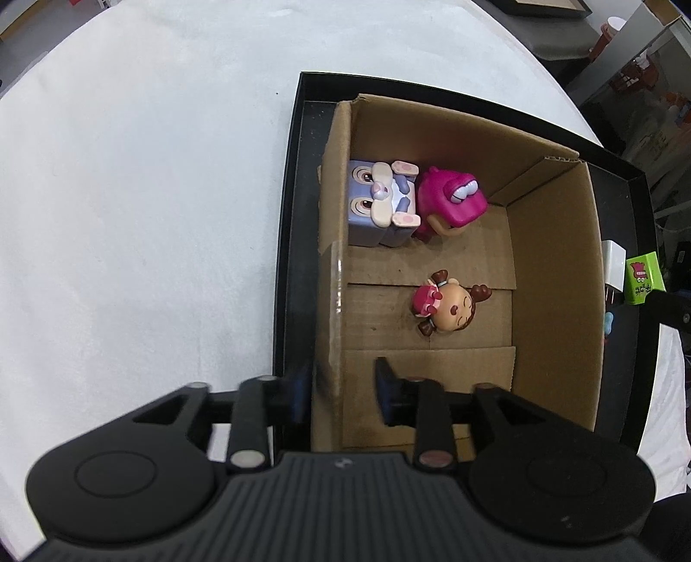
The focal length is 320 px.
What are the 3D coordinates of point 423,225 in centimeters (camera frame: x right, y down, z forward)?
(5.1, -3.9, 19.3)

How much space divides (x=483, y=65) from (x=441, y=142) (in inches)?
8.77

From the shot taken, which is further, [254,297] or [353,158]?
[254,297]

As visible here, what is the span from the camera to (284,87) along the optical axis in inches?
9.46

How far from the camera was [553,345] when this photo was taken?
6.98 inches

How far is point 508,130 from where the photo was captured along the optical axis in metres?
0.140

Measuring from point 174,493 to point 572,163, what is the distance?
235 millimetres

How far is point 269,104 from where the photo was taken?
23.6cm

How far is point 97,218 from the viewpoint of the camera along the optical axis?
0.208 metres

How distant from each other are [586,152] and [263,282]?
0.353 meters

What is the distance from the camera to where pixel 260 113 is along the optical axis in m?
0.234

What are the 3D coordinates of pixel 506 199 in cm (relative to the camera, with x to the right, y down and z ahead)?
(12.9, -6.9, 22.0)

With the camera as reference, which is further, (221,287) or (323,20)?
(323,20)

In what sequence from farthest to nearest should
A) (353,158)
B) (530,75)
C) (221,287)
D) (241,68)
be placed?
1. (530,75)
2. (241,68)
3. (221,287)
4. (353,158)

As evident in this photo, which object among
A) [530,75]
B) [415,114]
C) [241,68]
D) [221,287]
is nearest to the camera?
[415,114]

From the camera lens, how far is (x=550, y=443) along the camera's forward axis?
5.7cm

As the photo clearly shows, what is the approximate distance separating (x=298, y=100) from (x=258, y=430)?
21.4 cm

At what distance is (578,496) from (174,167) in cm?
29.0

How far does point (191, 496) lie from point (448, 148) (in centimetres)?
19.0

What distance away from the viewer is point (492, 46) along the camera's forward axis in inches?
10.76

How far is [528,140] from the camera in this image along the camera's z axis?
14.3 cm

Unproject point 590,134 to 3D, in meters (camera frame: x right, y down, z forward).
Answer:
(0.309, -0.190, 0.272)

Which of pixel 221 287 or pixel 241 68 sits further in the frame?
pixel 241 68
